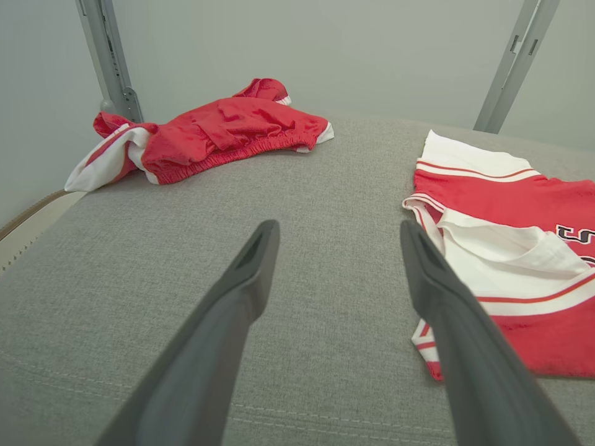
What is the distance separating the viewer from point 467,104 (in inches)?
29.14

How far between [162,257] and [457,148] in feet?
1.25

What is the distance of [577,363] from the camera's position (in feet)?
0.62

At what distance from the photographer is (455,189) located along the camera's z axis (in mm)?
316

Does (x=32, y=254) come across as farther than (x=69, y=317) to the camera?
Yes

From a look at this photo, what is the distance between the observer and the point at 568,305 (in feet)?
0.70

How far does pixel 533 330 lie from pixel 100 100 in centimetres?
93.9

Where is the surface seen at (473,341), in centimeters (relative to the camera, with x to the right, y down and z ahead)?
(3.8, 2.6, 6.1)

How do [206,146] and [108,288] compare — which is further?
[206,146]

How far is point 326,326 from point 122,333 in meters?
0.14

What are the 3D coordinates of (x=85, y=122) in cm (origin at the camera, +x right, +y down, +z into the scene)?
(-48.3, -23.0, 72.1)

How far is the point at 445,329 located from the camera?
6.8cm

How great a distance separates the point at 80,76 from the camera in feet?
2.26

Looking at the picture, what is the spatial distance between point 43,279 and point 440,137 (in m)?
0.47

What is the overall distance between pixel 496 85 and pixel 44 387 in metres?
0.94

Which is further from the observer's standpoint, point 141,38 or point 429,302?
point 141,38

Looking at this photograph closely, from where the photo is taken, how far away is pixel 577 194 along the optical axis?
12.37 inches

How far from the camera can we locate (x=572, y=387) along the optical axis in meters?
0.19

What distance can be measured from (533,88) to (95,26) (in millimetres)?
1073

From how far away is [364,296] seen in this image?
23.1cm

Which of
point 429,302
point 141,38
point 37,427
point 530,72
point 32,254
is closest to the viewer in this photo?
point 429,302

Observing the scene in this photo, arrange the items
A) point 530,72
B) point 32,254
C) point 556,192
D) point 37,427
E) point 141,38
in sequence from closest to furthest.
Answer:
point 37,427, point 32,254, point 556,192, point 530,72, point 141,38

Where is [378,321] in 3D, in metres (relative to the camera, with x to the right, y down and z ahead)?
(0.060, 0.072, 0.219)
